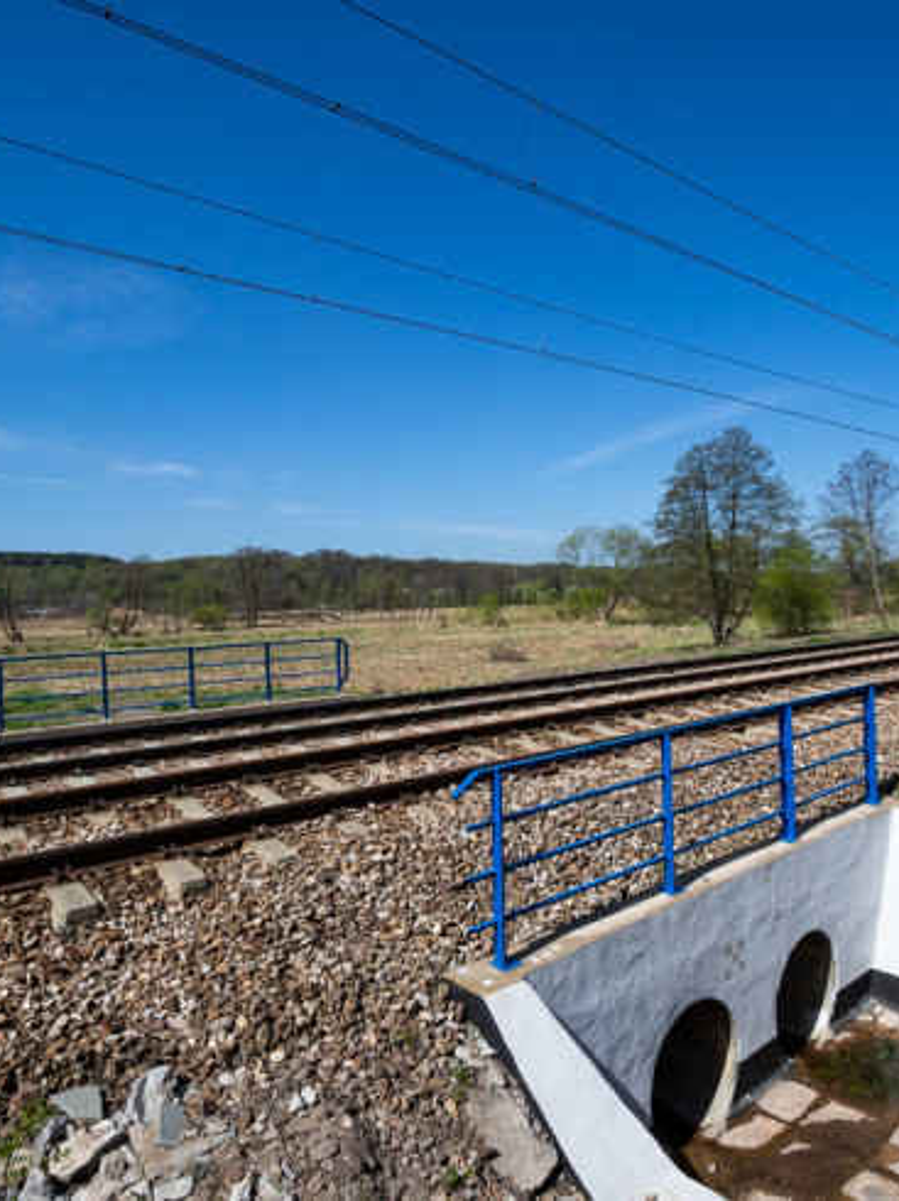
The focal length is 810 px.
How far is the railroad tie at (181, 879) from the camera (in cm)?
519.1
